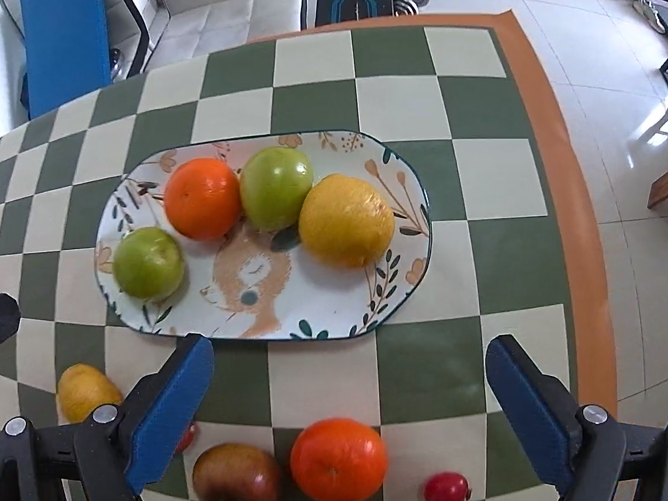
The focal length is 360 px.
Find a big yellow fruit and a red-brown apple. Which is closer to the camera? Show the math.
Big yellow fruit: at (346, 220), depth ≈ 21.1 cm
Red-brown apple: at (237, 483), depth ≈ 17.3 cm
Comparison: 17.3 < 21.1
Answer: red-brown apple
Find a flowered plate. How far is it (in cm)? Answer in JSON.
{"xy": [293, 315], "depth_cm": 24.0}
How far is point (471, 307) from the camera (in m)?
0.247
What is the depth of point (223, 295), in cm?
25.2
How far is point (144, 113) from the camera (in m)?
0.321
